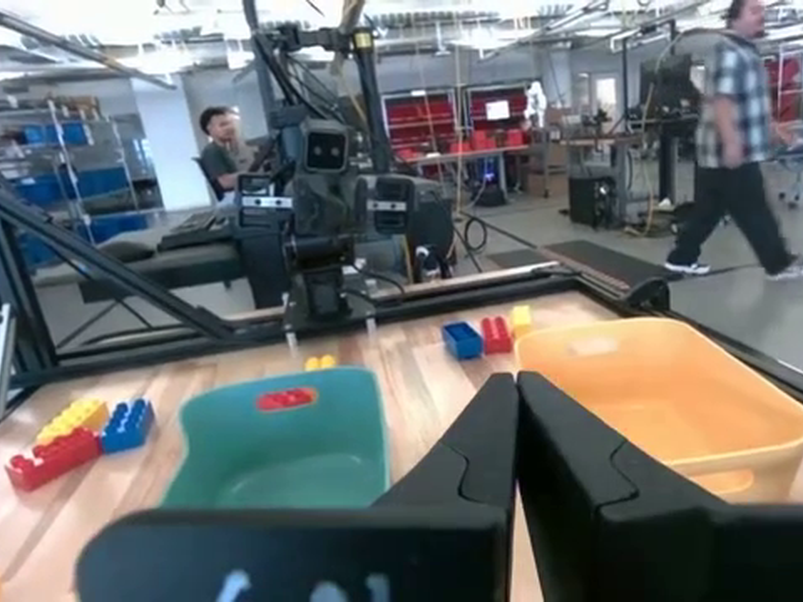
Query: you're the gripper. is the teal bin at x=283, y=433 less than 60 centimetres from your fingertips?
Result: yes
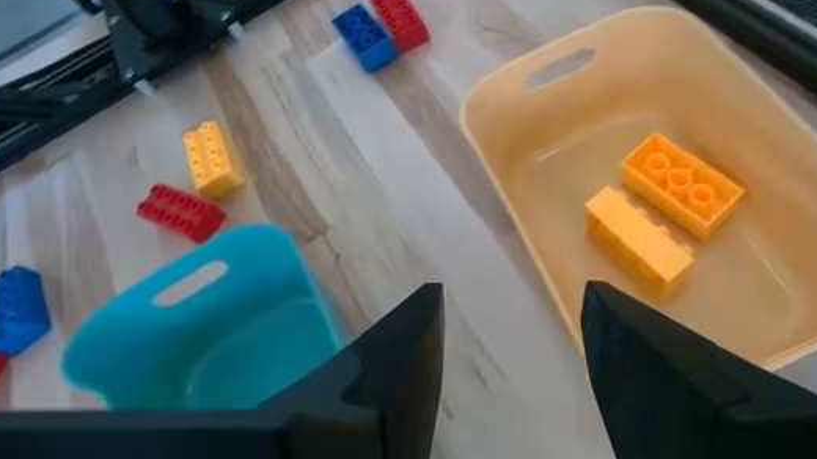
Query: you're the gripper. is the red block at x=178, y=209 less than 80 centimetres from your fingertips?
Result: yes
